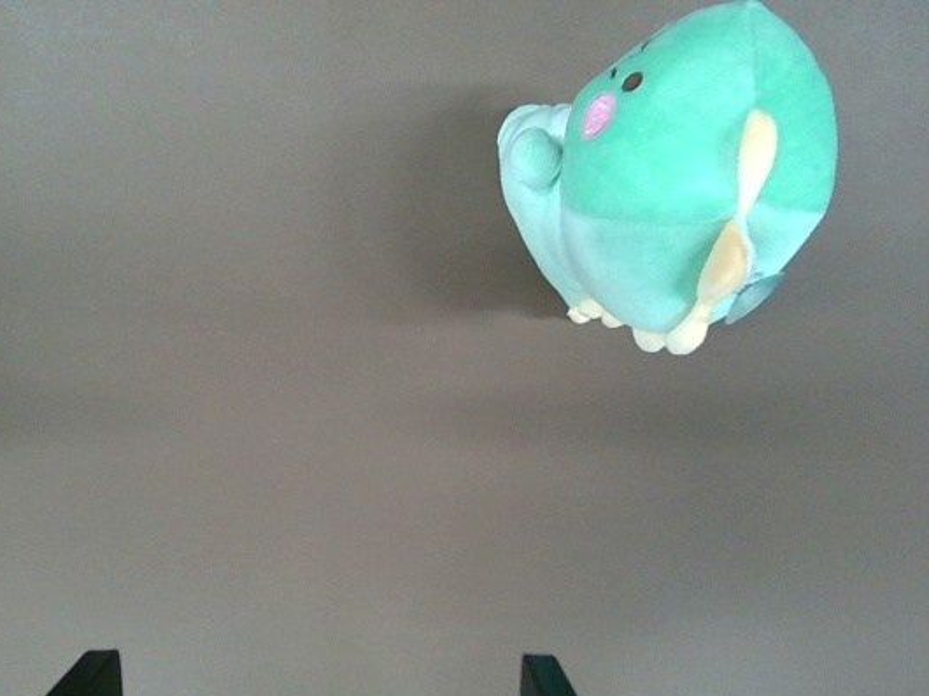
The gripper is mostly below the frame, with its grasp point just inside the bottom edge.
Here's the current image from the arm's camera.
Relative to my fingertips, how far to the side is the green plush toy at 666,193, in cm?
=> right 12.3 cm
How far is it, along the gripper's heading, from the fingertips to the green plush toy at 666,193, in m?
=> 0.106 m
